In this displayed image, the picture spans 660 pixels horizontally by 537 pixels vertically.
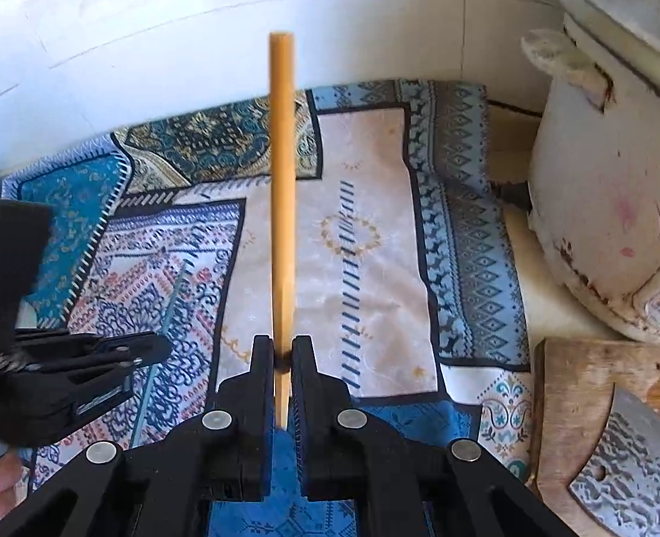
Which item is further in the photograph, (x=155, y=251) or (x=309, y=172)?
(x=309, y=172)

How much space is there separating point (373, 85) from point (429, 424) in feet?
1.00

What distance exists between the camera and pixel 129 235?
1.166ft

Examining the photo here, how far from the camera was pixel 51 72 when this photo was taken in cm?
29.5

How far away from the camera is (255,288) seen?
0.30 meters

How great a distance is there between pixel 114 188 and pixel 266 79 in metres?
0.24

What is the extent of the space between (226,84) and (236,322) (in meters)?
0.24

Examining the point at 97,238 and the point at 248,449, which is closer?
the point at 248,449

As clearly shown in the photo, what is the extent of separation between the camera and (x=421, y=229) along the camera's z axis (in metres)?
0.33

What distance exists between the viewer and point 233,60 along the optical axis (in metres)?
0.32

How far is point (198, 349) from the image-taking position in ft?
0.92

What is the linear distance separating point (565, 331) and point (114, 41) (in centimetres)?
50.7

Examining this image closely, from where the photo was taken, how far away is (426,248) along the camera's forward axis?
31.4 cm

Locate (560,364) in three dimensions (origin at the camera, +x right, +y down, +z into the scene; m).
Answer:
(0.173, 0.071, 0.226)

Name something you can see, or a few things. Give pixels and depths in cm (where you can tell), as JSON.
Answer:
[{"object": "wooden cutting board", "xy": [586, 382]}, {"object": "white rice cooker", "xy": [643, 162]}, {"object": "cleaver", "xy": [643, 489]}, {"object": "wall", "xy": [227, 13], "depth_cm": 27.1}, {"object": "wooden chopstick", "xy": [283, 174]}]

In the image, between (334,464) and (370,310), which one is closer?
(334,464)

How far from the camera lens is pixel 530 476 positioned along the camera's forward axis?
0.19 metres

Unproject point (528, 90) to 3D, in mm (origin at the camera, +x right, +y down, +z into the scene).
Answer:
(220, -184, 317)
